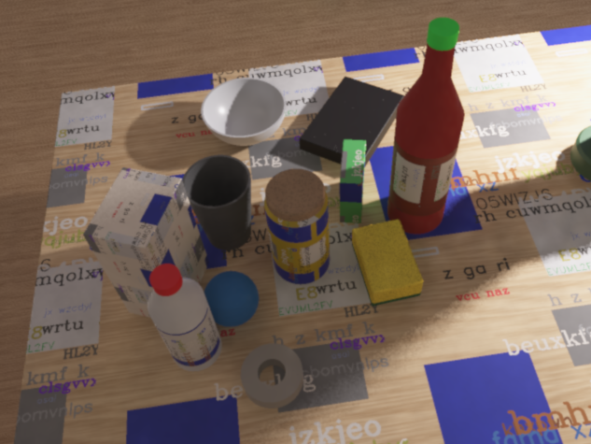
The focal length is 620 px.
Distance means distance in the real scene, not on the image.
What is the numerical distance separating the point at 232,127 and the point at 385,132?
0.232 m

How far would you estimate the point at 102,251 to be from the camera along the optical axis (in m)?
0.664

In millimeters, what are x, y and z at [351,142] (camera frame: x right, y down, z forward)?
(73, -104, 812)

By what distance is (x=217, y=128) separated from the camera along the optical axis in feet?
3.088

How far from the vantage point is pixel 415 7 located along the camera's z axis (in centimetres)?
223.6

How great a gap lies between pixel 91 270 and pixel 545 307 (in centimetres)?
58.0

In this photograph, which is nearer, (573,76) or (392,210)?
(392,210)

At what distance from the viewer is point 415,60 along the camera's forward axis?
102.9 centimetres

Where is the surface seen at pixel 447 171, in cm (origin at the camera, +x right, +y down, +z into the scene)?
(18.1, -6.0, 73.5)

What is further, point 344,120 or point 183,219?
point 344,120

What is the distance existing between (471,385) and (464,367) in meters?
0.022

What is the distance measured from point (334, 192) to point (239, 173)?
0.154m

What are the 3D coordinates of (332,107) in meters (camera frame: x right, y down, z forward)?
(0.057, -0.174, 0.941)

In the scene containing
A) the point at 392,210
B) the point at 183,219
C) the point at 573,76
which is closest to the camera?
the point at 183,219

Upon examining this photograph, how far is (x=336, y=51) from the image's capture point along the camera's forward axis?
2.118m

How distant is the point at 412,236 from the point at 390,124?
204 mm

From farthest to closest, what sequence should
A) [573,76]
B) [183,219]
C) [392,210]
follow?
[573,76] > [392,210] > [183,219]

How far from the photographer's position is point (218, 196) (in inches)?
32.67

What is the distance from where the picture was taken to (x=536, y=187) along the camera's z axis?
85.8 centimetres

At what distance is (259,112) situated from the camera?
0.970 metres

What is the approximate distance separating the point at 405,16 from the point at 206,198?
5.382 feet

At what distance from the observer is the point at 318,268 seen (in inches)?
30.24
